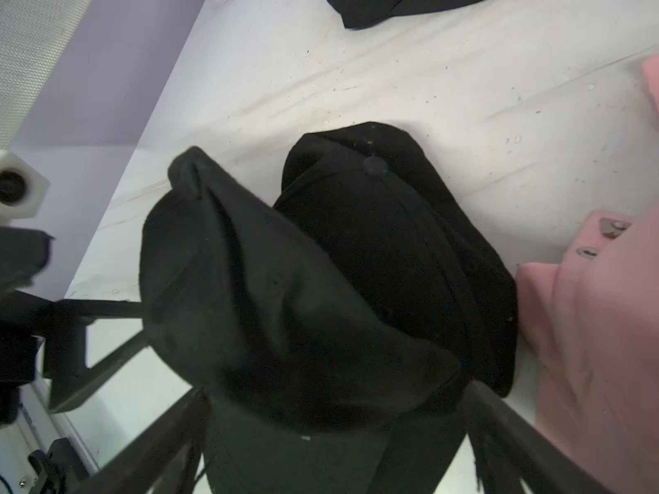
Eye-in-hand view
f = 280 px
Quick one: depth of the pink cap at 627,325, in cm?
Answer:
It's roughly 9.9 centimeters from the lens.
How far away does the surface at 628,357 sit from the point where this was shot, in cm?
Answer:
About 9.7 centimeters from the camera.
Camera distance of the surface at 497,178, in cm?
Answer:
20.4 centimeters or so.
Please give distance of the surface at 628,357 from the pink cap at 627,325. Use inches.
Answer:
Looks like 0.4 inches.
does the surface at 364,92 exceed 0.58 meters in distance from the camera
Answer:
no
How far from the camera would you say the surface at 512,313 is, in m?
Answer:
About 0.160 meters.
